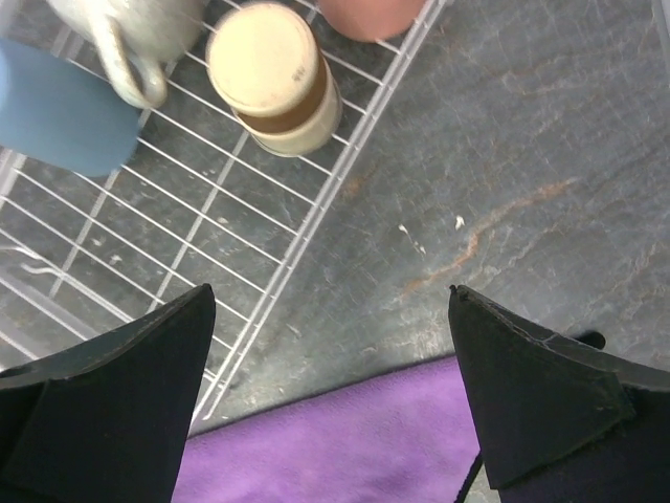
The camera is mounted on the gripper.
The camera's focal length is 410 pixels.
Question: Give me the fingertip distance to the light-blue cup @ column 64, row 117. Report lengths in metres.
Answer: 0.235

